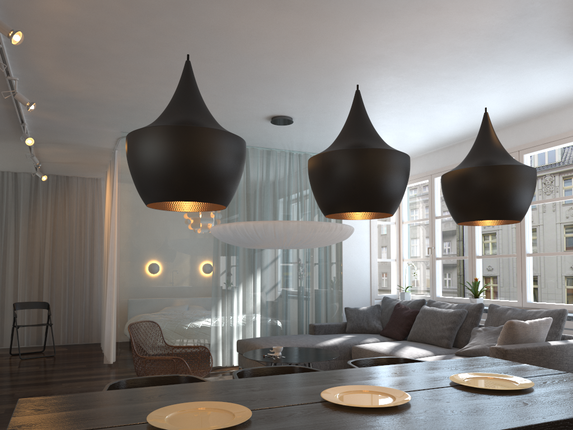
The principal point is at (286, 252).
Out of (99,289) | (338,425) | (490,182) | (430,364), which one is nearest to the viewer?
(338,425)

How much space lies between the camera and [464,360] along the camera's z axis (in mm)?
2842

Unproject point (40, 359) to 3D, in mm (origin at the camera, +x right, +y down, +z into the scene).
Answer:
(-3396, 1483, 6833)

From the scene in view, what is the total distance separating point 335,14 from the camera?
10.1 ft

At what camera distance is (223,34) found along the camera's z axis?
3330 millimetres

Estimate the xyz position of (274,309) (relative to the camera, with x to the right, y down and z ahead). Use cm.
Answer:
(-15, 73, 627)

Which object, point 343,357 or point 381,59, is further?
point 343,357

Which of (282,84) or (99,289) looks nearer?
(282,84)

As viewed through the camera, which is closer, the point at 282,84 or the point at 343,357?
the point at 282,84

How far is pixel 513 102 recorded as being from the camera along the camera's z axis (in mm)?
4653

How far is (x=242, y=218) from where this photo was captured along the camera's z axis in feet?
20.1

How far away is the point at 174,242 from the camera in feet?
19.0

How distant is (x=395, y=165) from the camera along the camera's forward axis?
1842 mm

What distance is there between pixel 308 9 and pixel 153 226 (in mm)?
3371

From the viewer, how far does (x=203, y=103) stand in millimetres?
1707

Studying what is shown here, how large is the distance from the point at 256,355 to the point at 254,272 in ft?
6.52

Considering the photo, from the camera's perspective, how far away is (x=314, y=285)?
651 centimetres

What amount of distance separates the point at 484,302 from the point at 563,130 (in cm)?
198

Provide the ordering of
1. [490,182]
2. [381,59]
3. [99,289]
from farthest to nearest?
1. [99,289]
2. [381,59]
3. [490,182]

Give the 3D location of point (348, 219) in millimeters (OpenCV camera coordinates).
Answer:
(270, -143, 2138)

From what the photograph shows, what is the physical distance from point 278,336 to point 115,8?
12.7 ft

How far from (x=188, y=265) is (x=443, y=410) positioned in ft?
14.5

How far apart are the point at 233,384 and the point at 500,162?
1.53 m
